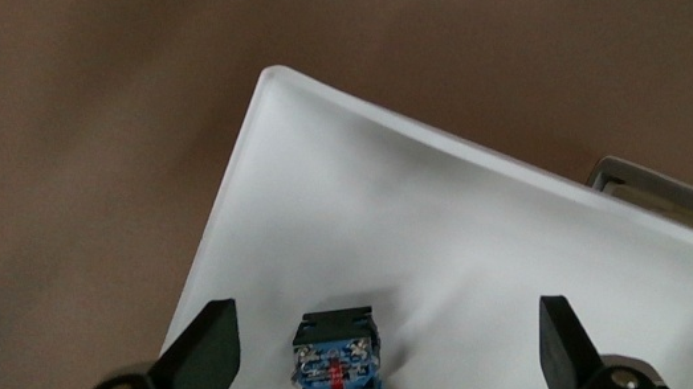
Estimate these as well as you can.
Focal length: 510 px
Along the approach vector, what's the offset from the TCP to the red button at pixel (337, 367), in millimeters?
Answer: The red button at pixel (337, 367): 50 mm.
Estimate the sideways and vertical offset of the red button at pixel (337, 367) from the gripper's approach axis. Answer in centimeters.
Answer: It's 2.6 cm left and 5.3 cm down in the gripper's frame.
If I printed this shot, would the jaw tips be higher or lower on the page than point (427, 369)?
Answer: The jaw tips are higher in the shot.
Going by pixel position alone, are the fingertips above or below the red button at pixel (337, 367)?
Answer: The fingertips appear above the red button at pixel (337, 367) in the photo.
